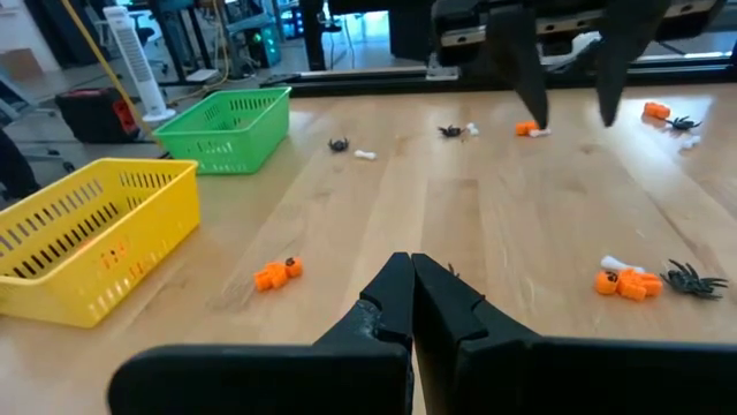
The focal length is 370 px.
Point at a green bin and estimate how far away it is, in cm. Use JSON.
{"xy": [226, 134], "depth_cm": 38.6}
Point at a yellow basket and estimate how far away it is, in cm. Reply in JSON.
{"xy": [54, 278], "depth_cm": 21.2}
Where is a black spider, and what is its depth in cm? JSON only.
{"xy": [682, 278], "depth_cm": 22.8}
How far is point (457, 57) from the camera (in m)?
0.28
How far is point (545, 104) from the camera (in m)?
0.23
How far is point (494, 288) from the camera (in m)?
0.24
